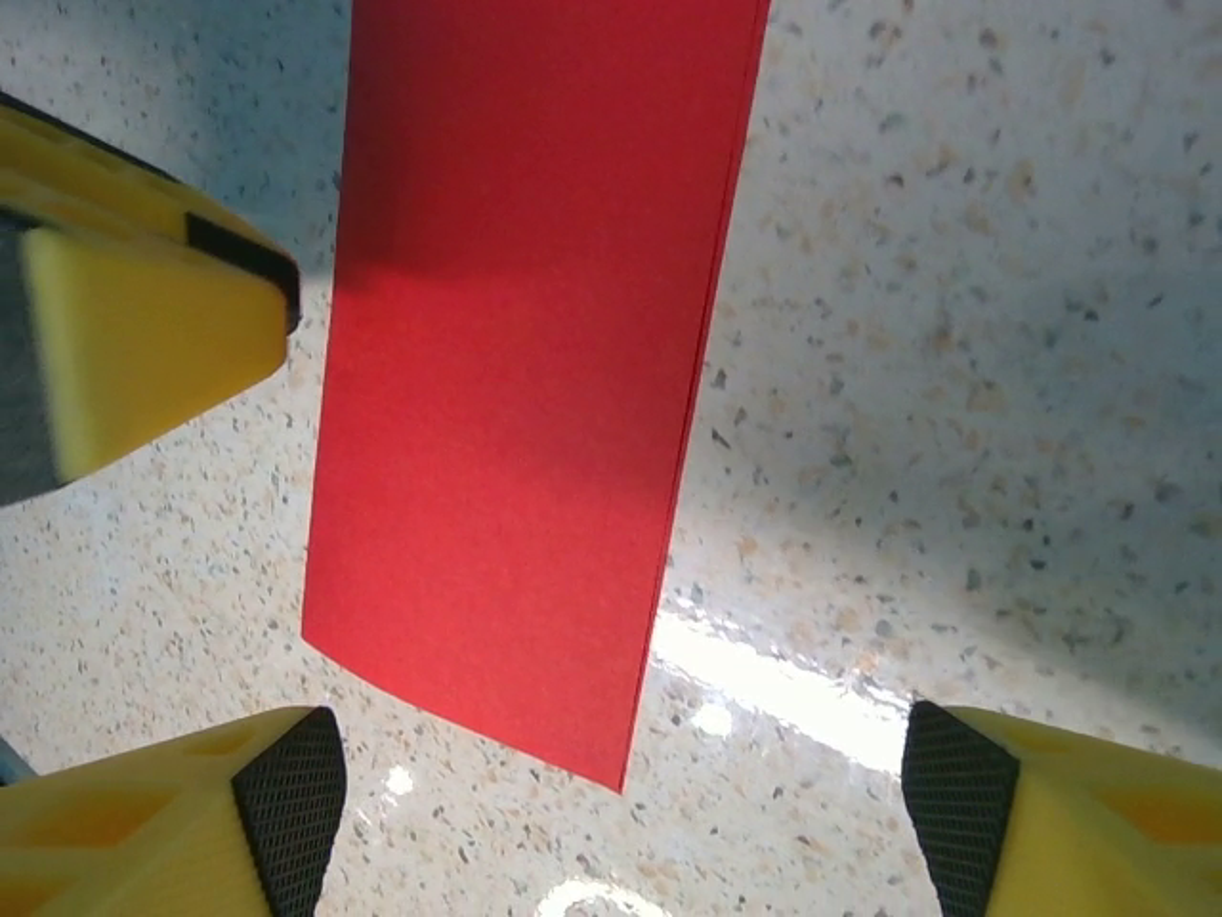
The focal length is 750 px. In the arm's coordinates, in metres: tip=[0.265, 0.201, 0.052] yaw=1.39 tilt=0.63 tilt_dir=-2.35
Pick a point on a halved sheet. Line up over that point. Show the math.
Halved sheet: at (535, 344)
Where the gripper would land: (755, 637)
Gap right in the picture ≈ -0.045 m
Gap up in the picture ≈ 0.052 m
Picture right, in the arm's axes = (cos(yaw), sin(yaw)) = (cos(1.39), sin(1.39)) = (0.180, 0.984)
Picture up, in the arm's axes = (-sin(yaw), cos(yaw)) = (-0.984, 0.180)
Move = gap right × picture right + gap up × picture up = -0.045 × (0.180, 0.984) + 0.052 × (-0.984, 0.180) = (-0.059, -0.035) m
New position = tip + move = (0.265, 0.201) + (-0.059, -0.035) = (0.206, 0.166) m
Length of the move = √((-0.059)² + (-0.035)²) = 0.069 m
Lined up to begin with (within 0.02 m)? 0.069 ≥ 0.02, so no
